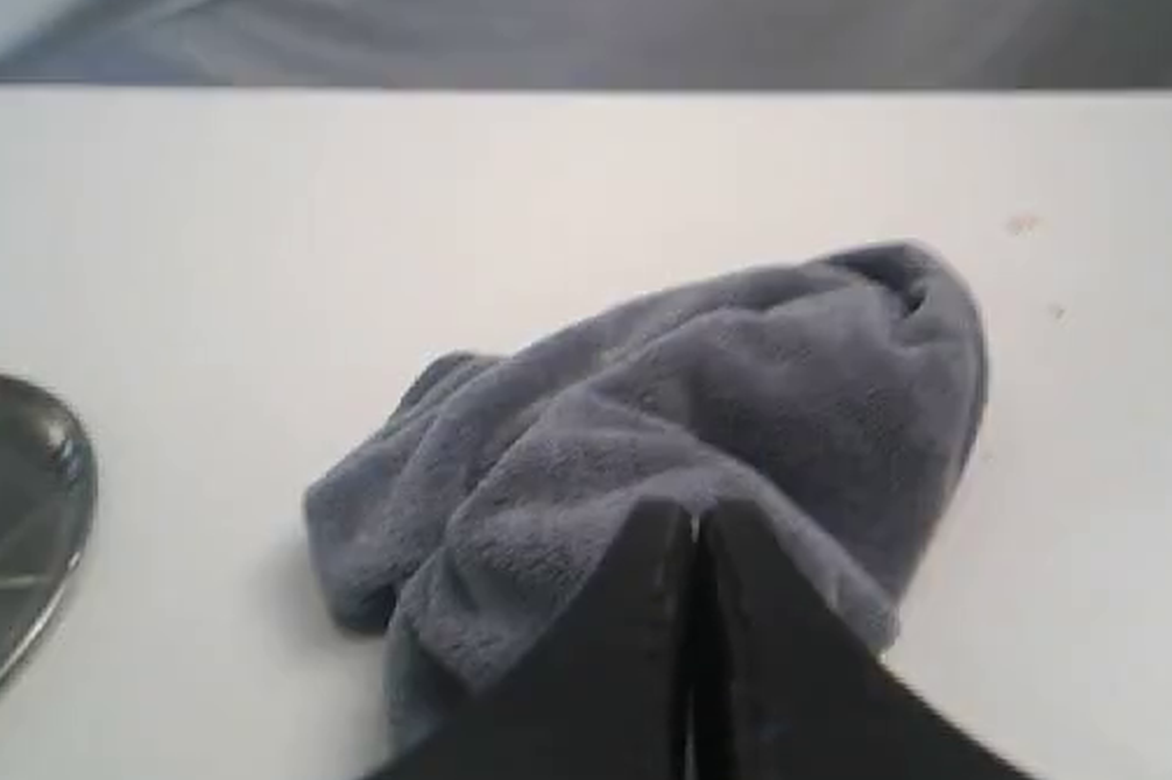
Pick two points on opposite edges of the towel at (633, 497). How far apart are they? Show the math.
Real span ≈ 26.8 cm
Edge pixels: (314, 565), (979, 425)
Span in the image = √((979 - 314)² + (565 - 425)²) = 680 px
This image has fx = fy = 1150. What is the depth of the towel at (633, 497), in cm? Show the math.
Depth = focal length · real span / span in the image = 1150 · 26.8 / 680 = 45.3 cm
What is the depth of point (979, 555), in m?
0.448
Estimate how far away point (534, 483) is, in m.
0.379
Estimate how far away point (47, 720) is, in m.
0.442
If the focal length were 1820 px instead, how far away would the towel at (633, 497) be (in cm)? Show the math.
Depth = focal length · real span / span in the image = 1820 · 26.8 / 680 = 71.7 cm
